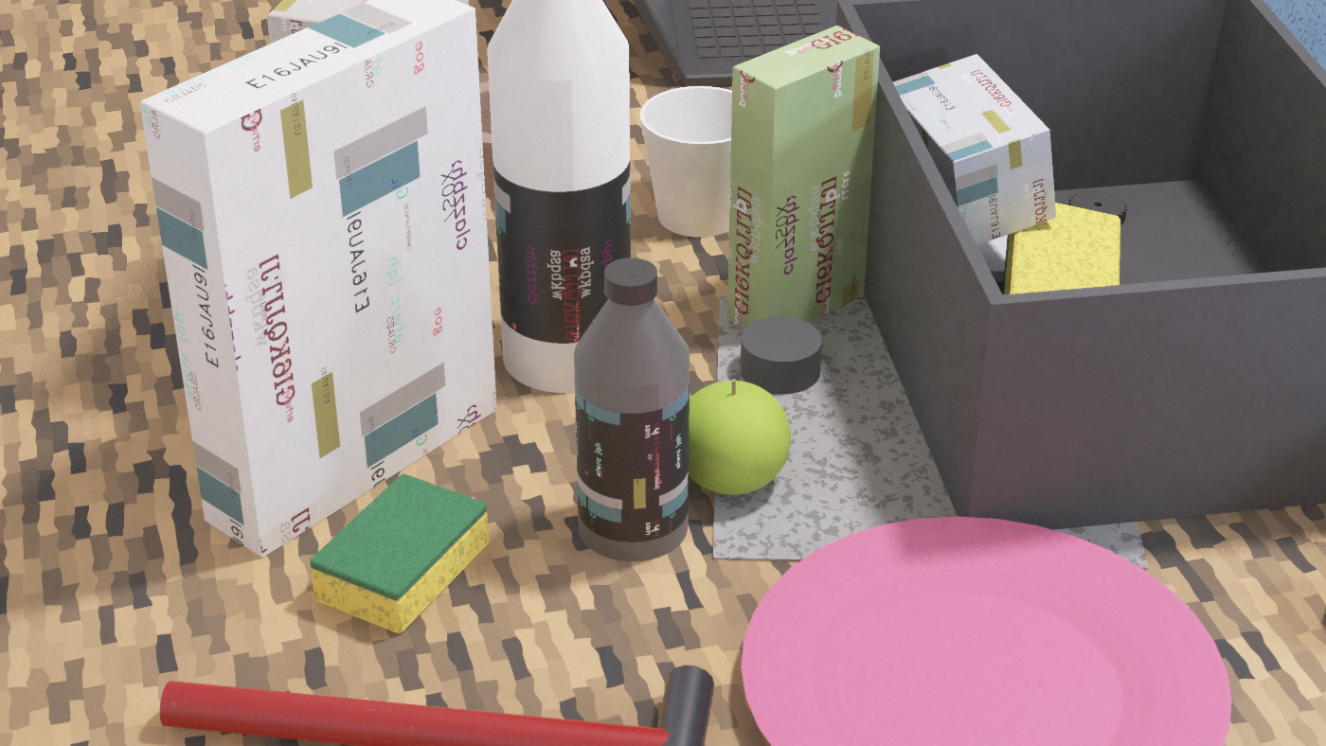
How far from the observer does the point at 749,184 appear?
143.0 cm

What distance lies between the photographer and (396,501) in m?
1.29

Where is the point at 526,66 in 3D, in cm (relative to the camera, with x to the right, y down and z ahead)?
(-8.3, -18.6, 130.9)

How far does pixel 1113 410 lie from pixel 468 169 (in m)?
0.41

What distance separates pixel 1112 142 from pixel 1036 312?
0.45 meters

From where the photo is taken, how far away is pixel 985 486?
1291mm

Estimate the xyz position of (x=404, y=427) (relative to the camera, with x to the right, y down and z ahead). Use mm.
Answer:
(-162, 34, 1356)

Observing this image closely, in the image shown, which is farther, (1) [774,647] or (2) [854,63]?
(2) [854,63]

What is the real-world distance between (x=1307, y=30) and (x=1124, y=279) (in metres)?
0.42

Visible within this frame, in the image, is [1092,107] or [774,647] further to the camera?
[1092,107]

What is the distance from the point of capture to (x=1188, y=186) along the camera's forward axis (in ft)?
5.43

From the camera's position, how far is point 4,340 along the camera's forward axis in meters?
1.49

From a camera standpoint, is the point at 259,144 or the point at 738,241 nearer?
the point at 259,144

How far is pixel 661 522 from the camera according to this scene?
4.220ft

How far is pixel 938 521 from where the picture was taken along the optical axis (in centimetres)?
129.9

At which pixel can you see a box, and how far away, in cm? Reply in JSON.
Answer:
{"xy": [983, 146], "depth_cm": 144.6}

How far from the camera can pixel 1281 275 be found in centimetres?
124.1

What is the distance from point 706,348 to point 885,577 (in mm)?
274
